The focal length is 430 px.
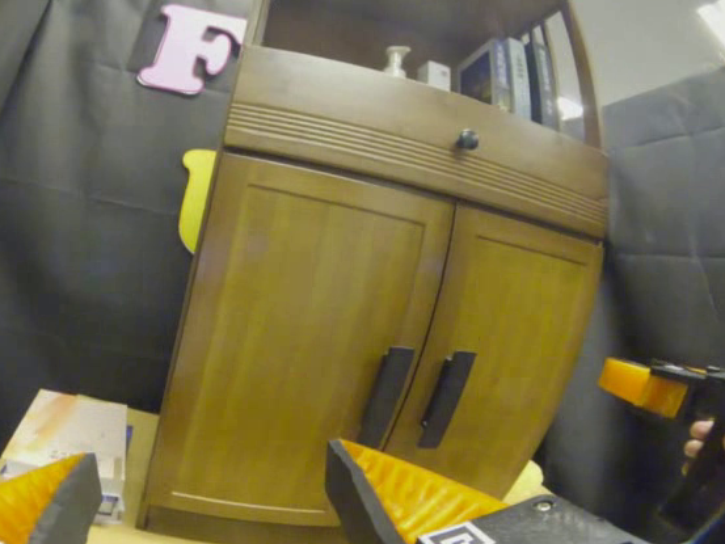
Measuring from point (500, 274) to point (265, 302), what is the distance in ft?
0.983

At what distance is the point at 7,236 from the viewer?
69.3 cm

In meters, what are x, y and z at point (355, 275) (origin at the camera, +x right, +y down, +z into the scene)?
(-0.007, 0.005, 0.457)

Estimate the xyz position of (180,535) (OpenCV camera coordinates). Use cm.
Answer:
(-21.0, 44.1, 45.0)

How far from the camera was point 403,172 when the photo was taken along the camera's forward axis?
47.4cm

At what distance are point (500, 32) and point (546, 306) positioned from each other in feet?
2.316

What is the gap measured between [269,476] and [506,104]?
753 mm

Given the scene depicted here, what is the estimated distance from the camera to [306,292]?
0.440 metres

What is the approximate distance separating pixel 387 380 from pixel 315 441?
11.9cm

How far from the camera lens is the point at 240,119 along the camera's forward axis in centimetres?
41.5

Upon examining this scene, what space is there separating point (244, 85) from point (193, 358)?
13.89 inches

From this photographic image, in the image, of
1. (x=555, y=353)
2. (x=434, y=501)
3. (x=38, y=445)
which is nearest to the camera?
(x=434, y=501)

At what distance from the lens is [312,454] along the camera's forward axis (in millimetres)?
463

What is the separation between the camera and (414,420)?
19.72 inches

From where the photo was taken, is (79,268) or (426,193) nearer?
(426,193)

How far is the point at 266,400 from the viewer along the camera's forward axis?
437mm

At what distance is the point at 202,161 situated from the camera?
0.916m

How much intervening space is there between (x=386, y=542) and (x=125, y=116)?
1.077 metres

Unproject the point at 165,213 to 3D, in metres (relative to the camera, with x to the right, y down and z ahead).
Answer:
(-0.458, -0.159, 0.892)

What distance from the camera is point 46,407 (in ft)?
1.656

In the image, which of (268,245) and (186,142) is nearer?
(268,245)

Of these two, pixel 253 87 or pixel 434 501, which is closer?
pixel 434 501

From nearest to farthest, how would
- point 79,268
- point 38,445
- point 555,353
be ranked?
point 38,445, point 555,353, point 79,268
